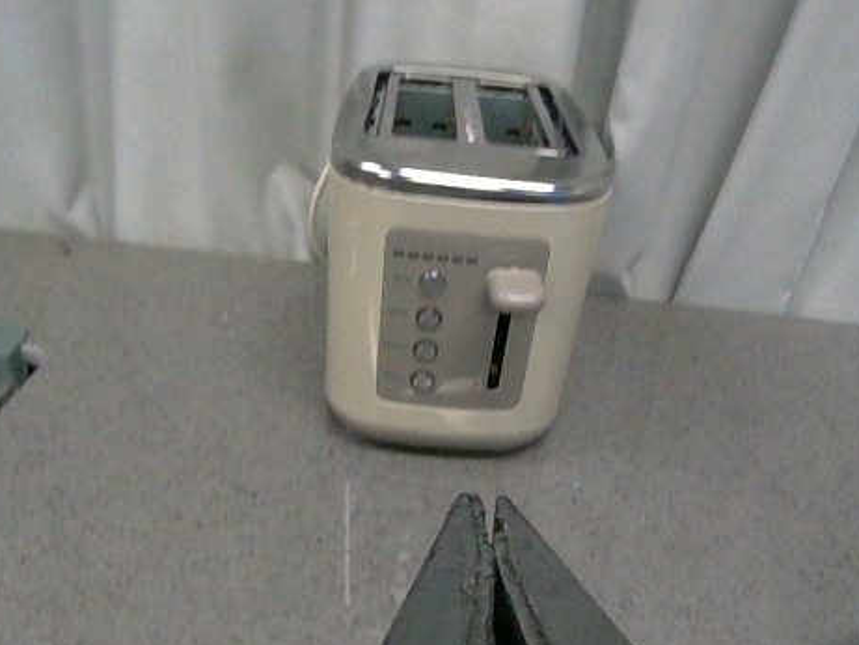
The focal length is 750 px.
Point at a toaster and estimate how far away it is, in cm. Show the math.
Pixel: (490, 288)
Edges: (327, 246), (589, 272)
Apparent size = √((589 - 327)² + (272 - 246)²) = 263 px
Actual size ≈ 14.3 cm
Distance = focal length × actual size / apparent size = 750 × 14.3 / 263 = 40.8 cm
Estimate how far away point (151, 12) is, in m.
0.572
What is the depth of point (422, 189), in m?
0.369
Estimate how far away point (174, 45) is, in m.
0.587
